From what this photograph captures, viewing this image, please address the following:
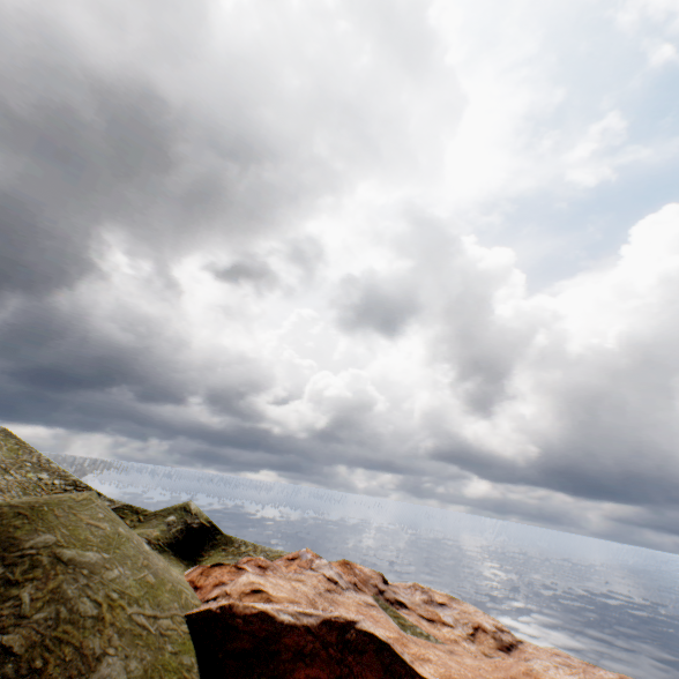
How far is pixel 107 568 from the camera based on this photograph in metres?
19.0

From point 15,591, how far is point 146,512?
2956 centimetres

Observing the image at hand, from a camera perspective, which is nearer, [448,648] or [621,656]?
[448,648]

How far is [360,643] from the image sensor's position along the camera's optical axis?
2052cm

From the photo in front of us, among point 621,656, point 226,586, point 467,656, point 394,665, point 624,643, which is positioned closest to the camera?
point 394,665

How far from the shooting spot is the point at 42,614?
15347mm

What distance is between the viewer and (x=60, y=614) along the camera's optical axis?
15.7 meters

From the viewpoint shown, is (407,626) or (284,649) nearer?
(284,649)

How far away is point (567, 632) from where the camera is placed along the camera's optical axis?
79.0 m

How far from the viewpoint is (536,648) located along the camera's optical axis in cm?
4030

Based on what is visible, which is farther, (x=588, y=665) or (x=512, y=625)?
(x=512, y=625)

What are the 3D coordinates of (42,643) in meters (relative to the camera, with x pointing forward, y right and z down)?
(14.63, -11.65, 11.90)

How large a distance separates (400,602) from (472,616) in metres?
9.97

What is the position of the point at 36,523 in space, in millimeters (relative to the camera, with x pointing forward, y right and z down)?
(18860, -15427, 9362)

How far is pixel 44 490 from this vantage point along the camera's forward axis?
4171cm

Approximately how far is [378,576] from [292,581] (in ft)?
46.1

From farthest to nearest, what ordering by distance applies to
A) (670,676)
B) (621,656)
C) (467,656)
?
(621,656), (670,676), (467,656)

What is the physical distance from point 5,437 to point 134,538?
3958 cm

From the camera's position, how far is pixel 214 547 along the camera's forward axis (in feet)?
125

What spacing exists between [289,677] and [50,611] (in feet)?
39.0

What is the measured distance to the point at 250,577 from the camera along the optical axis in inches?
984

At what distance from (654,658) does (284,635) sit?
307 ft

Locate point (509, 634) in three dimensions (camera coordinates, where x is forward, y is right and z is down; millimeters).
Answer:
(40617, 18216, 31630)
